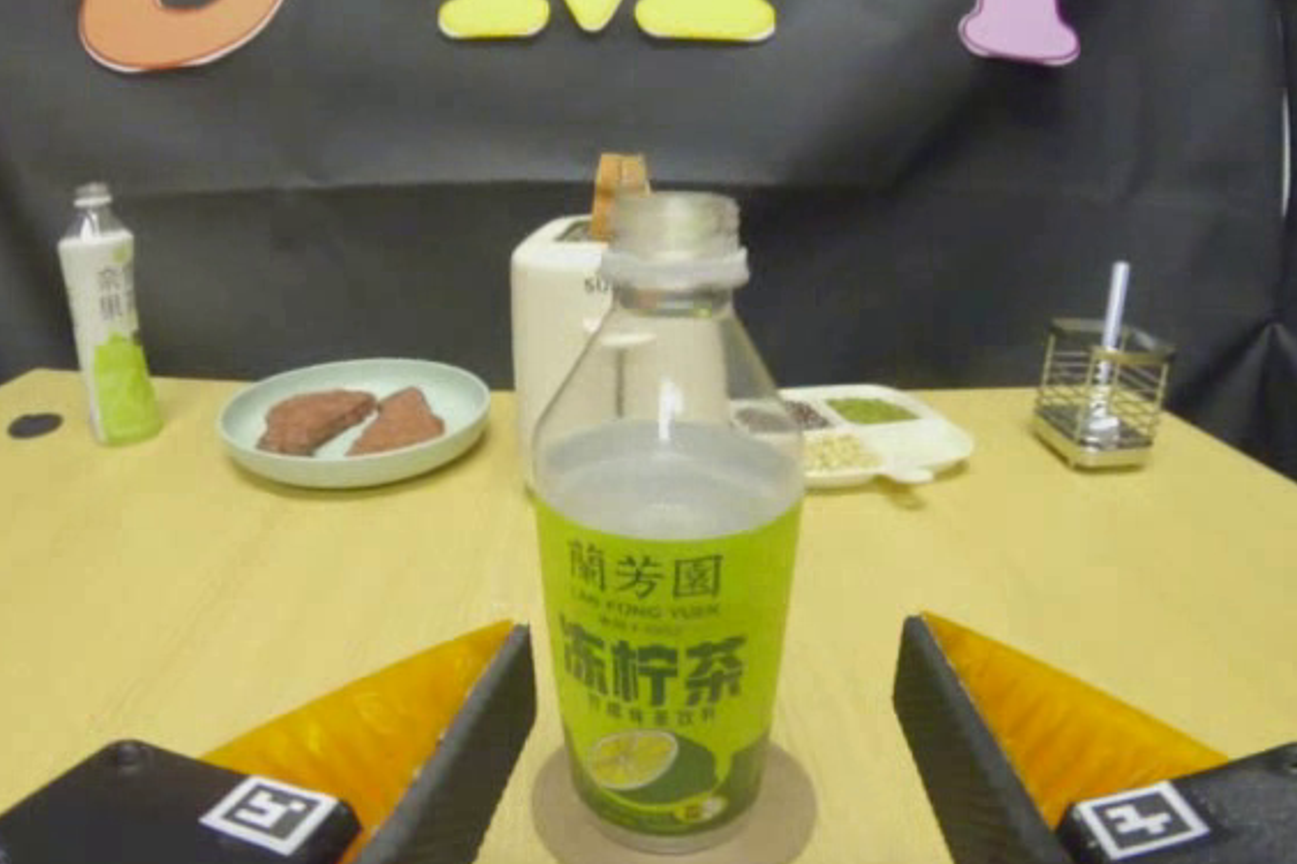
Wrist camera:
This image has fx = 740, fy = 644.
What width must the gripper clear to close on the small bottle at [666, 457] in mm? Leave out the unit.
56
